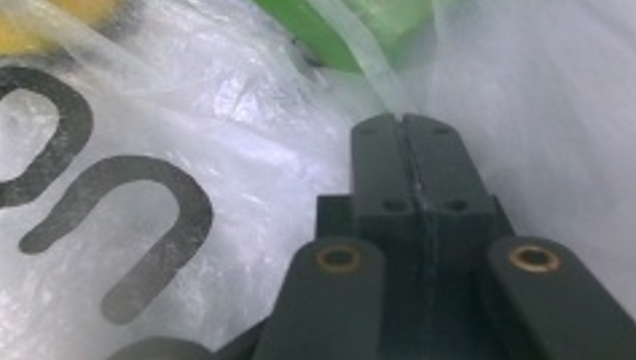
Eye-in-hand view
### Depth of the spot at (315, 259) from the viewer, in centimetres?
6.9 centimetres

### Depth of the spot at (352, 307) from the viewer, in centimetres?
6.2 centimetres

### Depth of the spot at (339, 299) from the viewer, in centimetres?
6.3 centimetres

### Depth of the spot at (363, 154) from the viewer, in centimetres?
8.8 centimetres

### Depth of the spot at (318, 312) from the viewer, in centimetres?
6.1 centimetres

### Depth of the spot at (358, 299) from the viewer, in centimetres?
6.3 centimetres

